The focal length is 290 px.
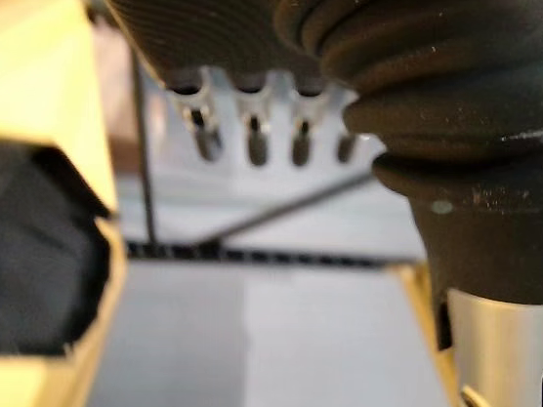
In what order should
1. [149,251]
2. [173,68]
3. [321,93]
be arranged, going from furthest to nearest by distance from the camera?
1. [149,251]
2. [321,93]
3. [173,68]

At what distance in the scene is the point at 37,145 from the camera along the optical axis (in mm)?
235

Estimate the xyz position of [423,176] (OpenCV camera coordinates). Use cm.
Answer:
(3.4, -0.6, 6.6)

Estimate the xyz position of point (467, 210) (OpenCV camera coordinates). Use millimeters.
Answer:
(41, 2, 63)

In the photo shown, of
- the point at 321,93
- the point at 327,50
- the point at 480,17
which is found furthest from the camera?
the point at 321,93

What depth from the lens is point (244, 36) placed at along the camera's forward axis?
87 millimetres

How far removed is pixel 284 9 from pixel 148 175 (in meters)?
0.430

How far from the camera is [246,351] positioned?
0.762m

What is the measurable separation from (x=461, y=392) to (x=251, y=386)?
748mm

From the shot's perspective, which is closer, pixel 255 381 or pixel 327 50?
pixel 327 50

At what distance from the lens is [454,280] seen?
0.074 m

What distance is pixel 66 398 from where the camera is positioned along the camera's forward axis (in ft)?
1.111

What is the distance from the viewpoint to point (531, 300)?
0.060 m

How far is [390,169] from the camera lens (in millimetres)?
76

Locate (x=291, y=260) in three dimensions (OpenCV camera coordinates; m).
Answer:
(0.046, 0.127, 0.654)

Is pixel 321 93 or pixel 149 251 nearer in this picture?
pixel 321 93

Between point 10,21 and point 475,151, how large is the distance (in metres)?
0.275

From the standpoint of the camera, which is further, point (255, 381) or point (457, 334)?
point (255, 381)

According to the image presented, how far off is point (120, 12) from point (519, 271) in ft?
0.373

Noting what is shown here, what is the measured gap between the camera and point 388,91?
66 mm

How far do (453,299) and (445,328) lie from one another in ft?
0.065

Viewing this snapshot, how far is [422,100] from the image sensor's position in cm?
5.8

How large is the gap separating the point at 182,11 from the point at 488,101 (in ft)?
0.239
